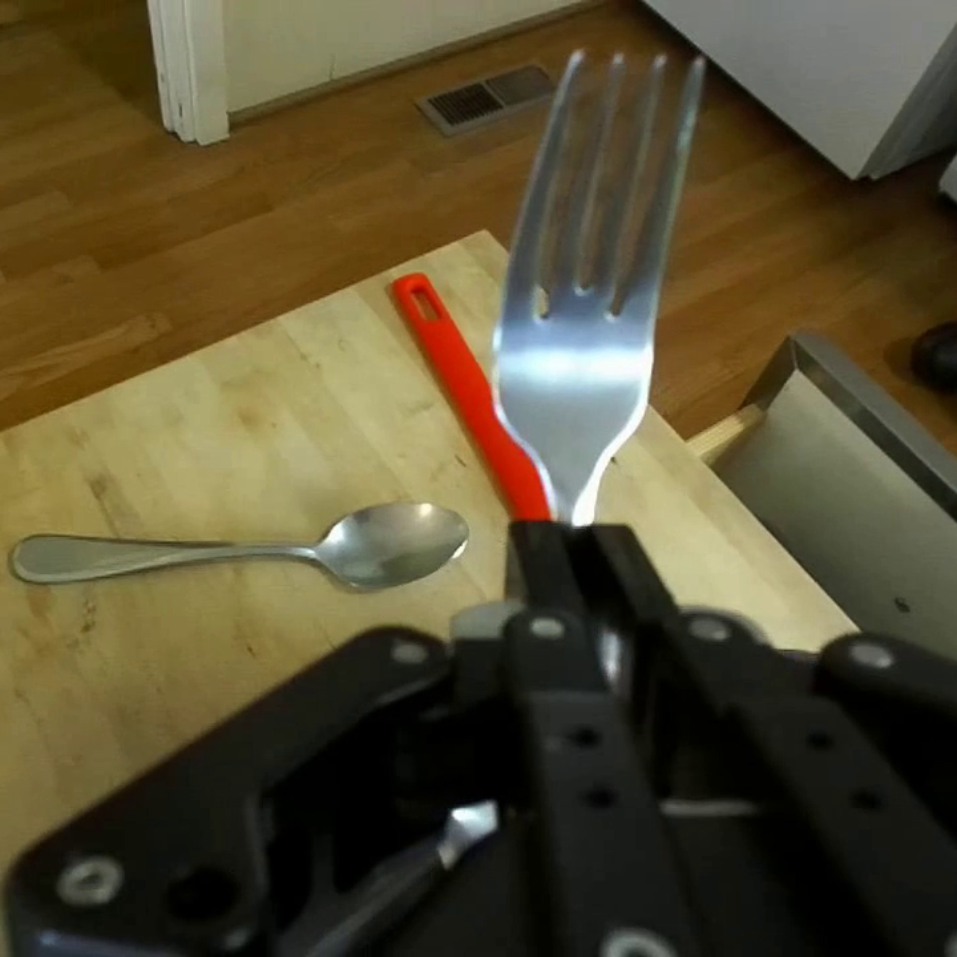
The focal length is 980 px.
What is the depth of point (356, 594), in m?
0.427
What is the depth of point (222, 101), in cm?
184.6
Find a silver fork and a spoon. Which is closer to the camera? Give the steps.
Silver fork: pixel (572, 354), depth ≈ 17.2 cm
Spoon: pixel (400, 540), depth ≈ 42.5 cm
Compare the depths: 17.2 < 42.5
Closer: silver fork
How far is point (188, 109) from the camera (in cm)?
183.1
